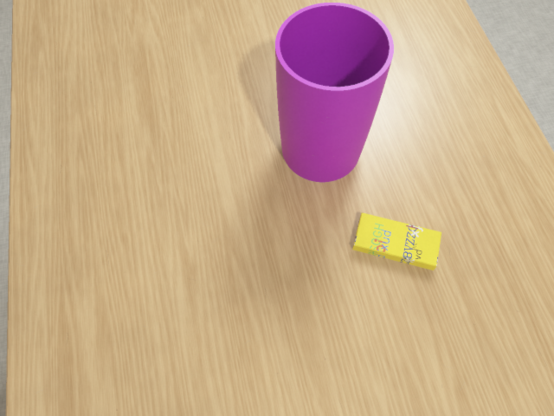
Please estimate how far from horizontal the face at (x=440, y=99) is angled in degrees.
0 deg

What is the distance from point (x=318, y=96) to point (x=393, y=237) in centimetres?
16 cm

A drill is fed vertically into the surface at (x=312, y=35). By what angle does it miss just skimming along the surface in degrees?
1 deg

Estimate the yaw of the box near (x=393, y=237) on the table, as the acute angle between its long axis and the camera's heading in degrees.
73 deg

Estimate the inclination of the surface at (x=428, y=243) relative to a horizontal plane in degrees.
0 deg

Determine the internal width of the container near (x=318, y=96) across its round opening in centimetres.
8 cm

